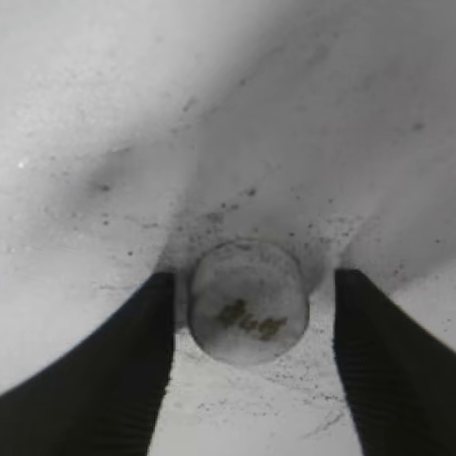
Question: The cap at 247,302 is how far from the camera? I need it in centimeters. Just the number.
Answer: 10.4

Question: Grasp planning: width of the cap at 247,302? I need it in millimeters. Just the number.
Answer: 28

